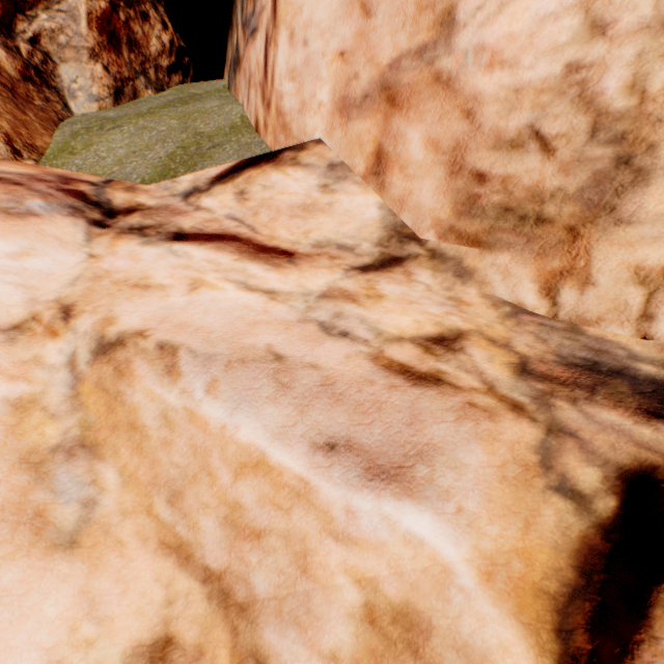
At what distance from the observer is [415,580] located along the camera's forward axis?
2.13 metres

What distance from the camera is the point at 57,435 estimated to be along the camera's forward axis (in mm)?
2746

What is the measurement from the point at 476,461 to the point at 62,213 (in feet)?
17.3

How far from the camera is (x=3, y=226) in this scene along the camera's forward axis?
12.0 feet

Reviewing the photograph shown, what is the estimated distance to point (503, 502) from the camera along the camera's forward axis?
214 cm

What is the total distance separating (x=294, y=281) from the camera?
144 inches

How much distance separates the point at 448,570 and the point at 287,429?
4.56 ft

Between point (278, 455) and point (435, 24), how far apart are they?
4.64m

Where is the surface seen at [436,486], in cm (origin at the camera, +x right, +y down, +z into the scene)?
(70, 104, 224)

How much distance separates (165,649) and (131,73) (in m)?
13.4

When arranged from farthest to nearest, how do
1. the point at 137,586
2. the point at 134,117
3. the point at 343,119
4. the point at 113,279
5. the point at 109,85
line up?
the point at 109,85 → the point at 134,117 → the point at 343,119 → the point at 113,279 → the point at 137,586

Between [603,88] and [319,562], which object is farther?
[603,88]

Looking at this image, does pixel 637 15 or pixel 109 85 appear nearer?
pixel 637 15

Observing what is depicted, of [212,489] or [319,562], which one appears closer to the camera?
[319,562]

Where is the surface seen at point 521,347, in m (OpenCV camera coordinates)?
(1.64, 0.13, 2.87)

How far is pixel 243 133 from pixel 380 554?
8.49 meters

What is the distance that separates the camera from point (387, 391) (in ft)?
7.93

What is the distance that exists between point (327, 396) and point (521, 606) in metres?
1.65

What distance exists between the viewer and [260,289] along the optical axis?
355cm

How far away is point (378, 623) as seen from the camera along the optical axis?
2.03 meters

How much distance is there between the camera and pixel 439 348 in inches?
112

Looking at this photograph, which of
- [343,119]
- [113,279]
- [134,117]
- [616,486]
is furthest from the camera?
[134,117]

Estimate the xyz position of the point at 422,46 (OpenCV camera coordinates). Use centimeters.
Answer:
(102, -320, 372)
